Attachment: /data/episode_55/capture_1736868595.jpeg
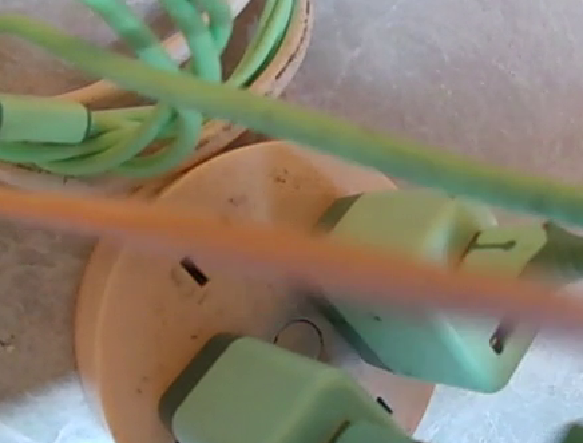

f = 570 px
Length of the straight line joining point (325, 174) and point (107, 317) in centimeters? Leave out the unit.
5.9

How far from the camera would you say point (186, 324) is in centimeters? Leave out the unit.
11.6

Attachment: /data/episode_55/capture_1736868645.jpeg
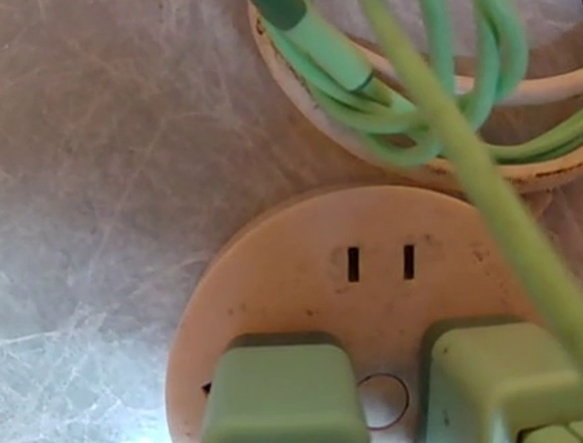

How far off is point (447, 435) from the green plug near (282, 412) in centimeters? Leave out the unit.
4.3

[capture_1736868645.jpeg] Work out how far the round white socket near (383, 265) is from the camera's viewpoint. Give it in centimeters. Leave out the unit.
12.3

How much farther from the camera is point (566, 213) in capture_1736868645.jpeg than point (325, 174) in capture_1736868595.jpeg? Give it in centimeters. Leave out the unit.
2.5

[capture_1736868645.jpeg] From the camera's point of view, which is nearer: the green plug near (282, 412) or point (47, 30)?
green plug near (282, 412)

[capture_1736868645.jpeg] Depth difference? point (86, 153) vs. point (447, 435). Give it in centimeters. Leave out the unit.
4.2

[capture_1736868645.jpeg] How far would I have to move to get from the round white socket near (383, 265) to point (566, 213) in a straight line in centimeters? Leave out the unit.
7.2

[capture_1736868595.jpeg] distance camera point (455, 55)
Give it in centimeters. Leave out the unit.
20.3

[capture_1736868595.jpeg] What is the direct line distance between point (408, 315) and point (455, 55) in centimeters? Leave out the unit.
13.1

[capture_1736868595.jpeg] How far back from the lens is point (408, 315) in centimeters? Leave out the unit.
10.8

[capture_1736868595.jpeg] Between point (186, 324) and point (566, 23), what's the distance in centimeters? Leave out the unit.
24.1

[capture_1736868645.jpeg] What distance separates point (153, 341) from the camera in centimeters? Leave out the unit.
15.2

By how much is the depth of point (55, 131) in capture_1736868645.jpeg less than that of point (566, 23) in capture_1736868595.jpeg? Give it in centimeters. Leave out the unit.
10.2

